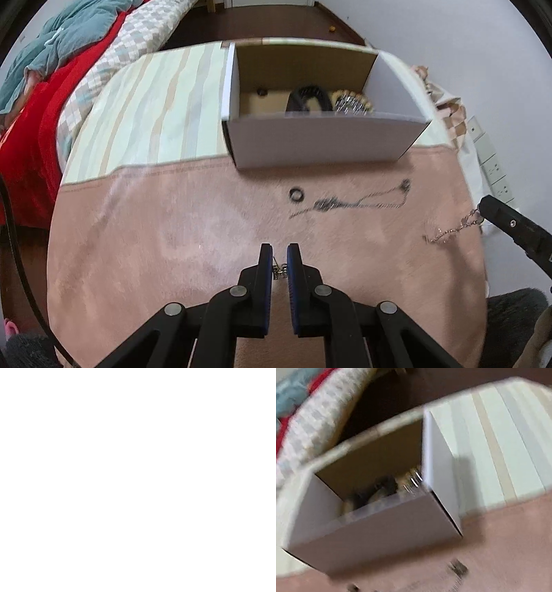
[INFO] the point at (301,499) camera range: 0.29 meters
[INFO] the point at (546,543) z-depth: 0.18 meters
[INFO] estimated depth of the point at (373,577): 0.24 meters
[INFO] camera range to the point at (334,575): 0.27 meters
